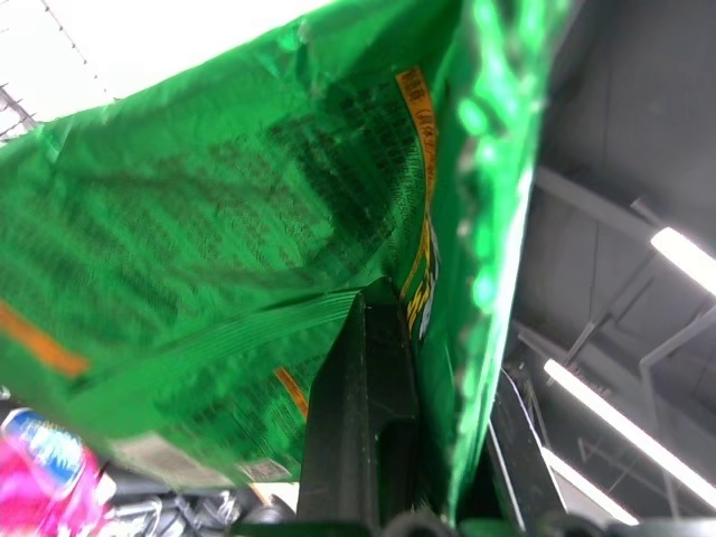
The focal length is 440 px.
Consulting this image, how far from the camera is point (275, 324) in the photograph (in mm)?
112

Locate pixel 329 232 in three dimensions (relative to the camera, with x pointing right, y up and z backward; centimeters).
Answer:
(-0.6, 0.8, -9.5)

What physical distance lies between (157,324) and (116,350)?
0.015 m

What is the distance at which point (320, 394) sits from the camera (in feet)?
0.218

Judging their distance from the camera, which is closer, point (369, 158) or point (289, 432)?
point (369, 158)

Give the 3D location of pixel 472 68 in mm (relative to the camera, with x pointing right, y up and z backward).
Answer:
(19, 34, -74)

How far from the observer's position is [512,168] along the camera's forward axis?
0.074 meters

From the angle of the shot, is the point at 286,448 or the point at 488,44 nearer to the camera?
the point at 488,44

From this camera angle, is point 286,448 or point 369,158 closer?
point 369,158

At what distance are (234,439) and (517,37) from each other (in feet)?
0.395

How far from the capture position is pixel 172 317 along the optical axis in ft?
0.373

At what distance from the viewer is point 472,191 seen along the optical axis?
2.75 inches

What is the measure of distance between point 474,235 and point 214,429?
9.6 cm

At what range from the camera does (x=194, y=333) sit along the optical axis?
0.382 feet

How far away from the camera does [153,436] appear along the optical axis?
0.447ft

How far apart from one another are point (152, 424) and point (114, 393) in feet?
0.047

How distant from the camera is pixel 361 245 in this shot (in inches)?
3.75

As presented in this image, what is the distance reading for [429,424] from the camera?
0.212ft

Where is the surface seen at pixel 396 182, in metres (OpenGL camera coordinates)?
(0.007, 0.016, -0.082)

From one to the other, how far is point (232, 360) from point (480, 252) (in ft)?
0.251

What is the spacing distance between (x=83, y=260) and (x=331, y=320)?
0.186ft
